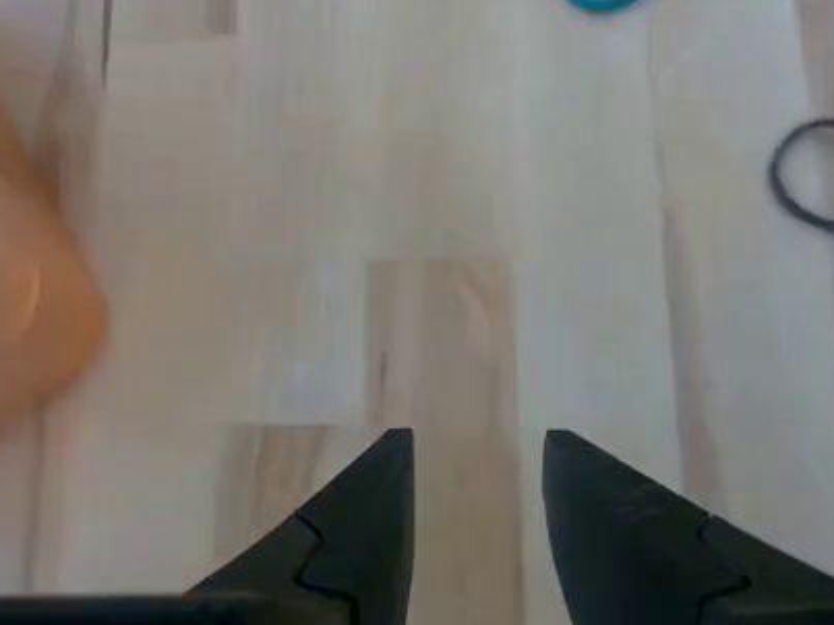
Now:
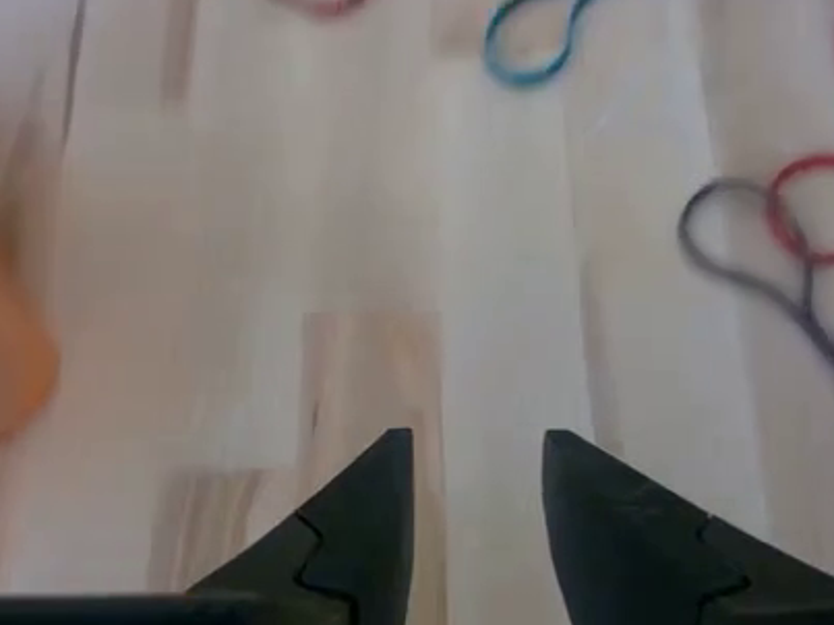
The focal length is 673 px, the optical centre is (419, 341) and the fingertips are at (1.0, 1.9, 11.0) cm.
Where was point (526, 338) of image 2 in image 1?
[606, 289]
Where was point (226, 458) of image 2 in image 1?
[288, 411]
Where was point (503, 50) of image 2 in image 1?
out of view
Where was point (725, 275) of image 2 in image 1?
[819, 224]
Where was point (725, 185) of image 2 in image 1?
[821, 125]
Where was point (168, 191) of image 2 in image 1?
[218, 129]
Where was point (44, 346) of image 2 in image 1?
[95, 291]
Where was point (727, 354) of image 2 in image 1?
[820, 309]
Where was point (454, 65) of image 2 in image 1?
out of view
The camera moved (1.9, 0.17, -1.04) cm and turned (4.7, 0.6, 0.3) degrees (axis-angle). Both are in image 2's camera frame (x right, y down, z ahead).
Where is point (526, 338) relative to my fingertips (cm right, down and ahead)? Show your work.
Match in image 1: (606, 289)
Lens distortion: small
Corrected for the turn = (606, 289) rotated by (-4.7, -0.6, -0.3) degrees = (598, 343)
Disparity in x = 598 − 526 = 72 px
Pixels from centre = 598 − 419 = 179 px
Depth = (focal length × move right − pixels from centre × move ahead) ÷ disparity = (673 × 1.9 − 179 × (-1.04)) ÷ 72 = (1278.7 − (-186.16)) ÷ 72 = 1464.86 ÷ 72 = 20.3 cm
Right of the camera = (x − centre x) × depth ÷ focal length = (526 − 419) × 20.3 ÷ 673 = 3.2 cm
Down from the camera = (y − centre y) × depth ÷ focal length = (338 − 341) × 20.3 ÷ 673 = -0.1 cm
From the fingertips = (right, down, depth) − fingertips = (3.2, -0.1, 20.3) − (1.0, 1.9, 11.0) = (2.2, -2.0, 9.3) cm
Between the fingers? no
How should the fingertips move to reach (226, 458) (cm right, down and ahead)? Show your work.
Match in image 1: (288, 411)
Lens distortion: small
Corrected for the turn = (288, 411) rotated by (-4.7, -0.6, -0.3) degrees = (280, 468)
Disparity in x = 280 − 226 = 54 px
Pixels from centre = 280 − 419 = -139 px
Depth = (focal length × move right − pixels from centre × move ahead) ÷ disparity = (673 × 1.9 − (-139) × (-1.04)) ÷ 54 = (1278.7 − 144.56) ÷ 54 = 1134.14 ÷ 54 = 21.0 cm
Right of the camera = (x − centre x) × depth ÷ focal length = (226 − 419) × 21.0 ÷ 673 = -6.0 cm
Down from the camera = (y − centre y) × depth ÷ focal length = (458 − 341) × 21.0 ÷ 673 = 3.7 cm
From the fingertips = (right, down, depth) − fingertips = (-6.0, 3.7, 21.0) − (1.0, 1.9, 11.0) = (-7.0, 1.8, 10.0) cm
Between the fingers? no
